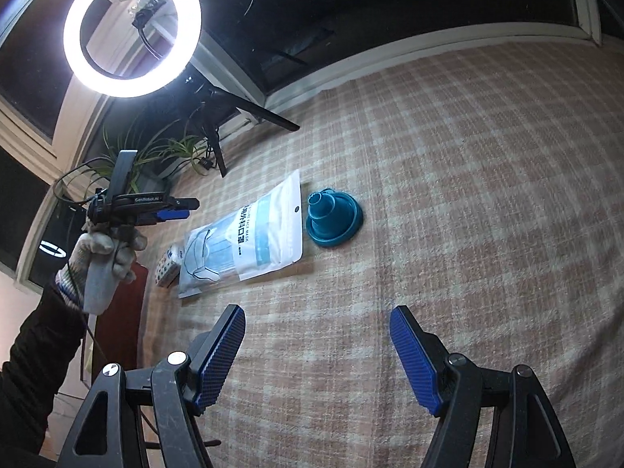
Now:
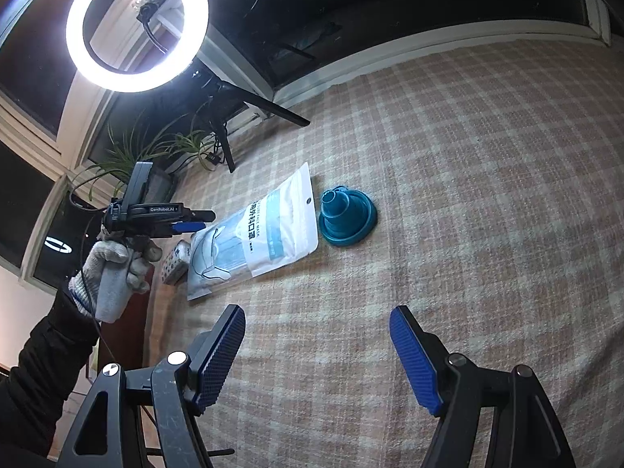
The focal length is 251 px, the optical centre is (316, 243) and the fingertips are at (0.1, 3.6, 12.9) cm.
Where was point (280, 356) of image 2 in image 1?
[269, 355]
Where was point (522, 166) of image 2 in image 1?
[507, 166]
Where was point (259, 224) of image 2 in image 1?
[248, 229]
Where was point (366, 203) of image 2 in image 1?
[352, 204]
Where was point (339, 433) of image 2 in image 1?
[328, 430]
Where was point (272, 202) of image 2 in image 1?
[262, 208]
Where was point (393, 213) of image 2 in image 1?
[379, 214]
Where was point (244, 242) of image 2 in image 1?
[234, 245]
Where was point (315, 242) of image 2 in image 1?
[299, 251]
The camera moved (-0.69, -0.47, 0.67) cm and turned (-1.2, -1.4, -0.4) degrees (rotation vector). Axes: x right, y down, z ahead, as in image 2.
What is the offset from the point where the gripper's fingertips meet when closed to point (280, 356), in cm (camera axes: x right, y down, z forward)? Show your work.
In image 1: (269, 355)
Lens distortion: small
Without the rotation = (269, 355) rotated by (1.2, 1.4, 0.4) degrees = (275, 348)
Disparity in y = 348 - 356 = -8 px, too small to triangulate
Depth ≈ 23.5 cm
Right of the camera ≈ -3.6 cm
Down from the camera ≈ 11.5 cm
Offset = (right, down, depth) - fingertips = (-3.6, 11.5, 23.5) - (0.1, 3.6, 12.9) = (-3.7, 7.9, 10.6) cm
Between the fingers? no
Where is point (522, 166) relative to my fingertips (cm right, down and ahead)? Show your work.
In image 1: (507, 166)
Lens distortion: too large to triangulate
Depth ≈ 17.5 cm
Right of the camera ≈ 20.3 cm
Down from the camera ≈ -7.5 cm
Offset = (right, down, depth) - fingertips = (20.3, -7.5, 17.5) - (0.1, 3.6, 12.9) = (20.2, -11.1, 4.6) cm
Between the fingers? no
